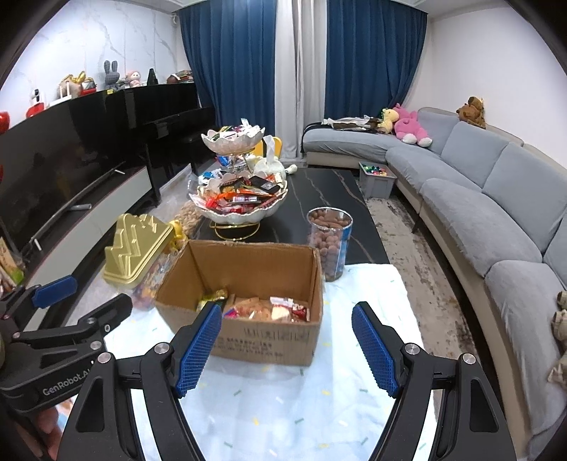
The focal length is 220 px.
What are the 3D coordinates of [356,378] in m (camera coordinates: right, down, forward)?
(0.119, 0.230, 0.310)

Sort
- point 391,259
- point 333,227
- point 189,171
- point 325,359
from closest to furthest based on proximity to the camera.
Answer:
point 325,359 → point 333,227 → point 189,171 → point 391,259

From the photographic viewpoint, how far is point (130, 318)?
15.33 inches

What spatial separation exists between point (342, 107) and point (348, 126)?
0.636 metres

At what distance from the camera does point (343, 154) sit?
5.766 feet

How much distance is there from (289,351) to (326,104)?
104.71 inches

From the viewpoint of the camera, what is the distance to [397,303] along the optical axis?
429 millimetres

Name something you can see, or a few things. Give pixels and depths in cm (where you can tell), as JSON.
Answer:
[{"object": "grey bin", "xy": [376, 181], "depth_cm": 158.4}, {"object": "packets", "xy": [269, 309], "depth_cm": 41.3}, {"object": "grey sofa", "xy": [496, 199]}]

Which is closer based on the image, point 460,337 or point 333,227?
point 333,227

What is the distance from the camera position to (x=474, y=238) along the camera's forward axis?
0.648 m

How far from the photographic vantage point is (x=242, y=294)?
17.44 inches

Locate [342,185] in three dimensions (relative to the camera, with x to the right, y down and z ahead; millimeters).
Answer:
(240, -255, 909)

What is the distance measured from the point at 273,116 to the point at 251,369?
2.574 metres

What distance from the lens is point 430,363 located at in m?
0.067

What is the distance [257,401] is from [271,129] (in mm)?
2634

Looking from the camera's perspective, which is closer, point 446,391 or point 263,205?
point 446,391

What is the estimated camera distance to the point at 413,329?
0.374 m

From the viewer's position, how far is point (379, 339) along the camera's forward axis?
8.7 centimetres
